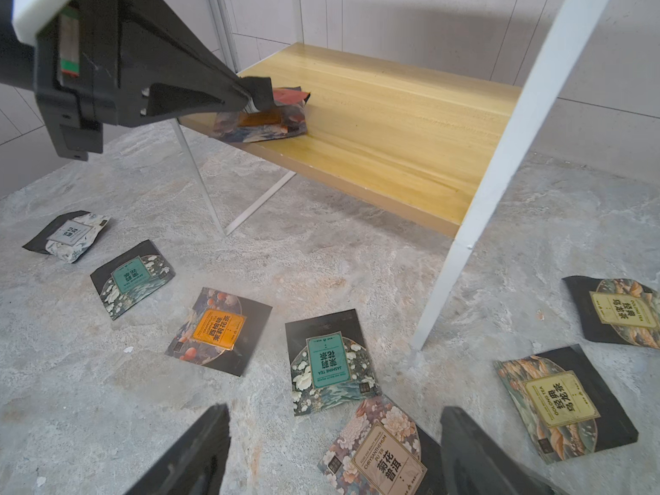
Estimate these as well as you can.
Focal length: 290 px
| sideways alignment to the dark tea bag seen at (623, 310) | 30.6 cm right |
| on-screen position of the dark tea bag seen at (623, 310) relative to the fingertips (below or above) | above |
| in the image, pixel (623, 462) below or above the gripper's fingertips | below |
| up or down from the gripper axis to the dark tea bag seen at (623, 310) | down |
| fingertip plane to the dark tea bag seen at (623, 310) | 18.7 cm |
